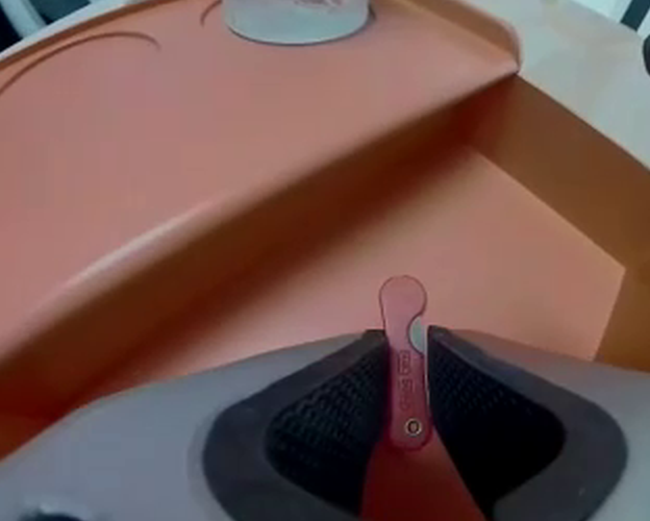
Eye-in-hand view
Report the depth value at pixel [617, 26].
It's about 31.9 centimetres away.
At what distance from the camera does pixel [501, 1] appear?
It's roughly 31.9 centimetres from the lens.
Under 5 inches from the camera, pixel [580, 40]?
Nope.
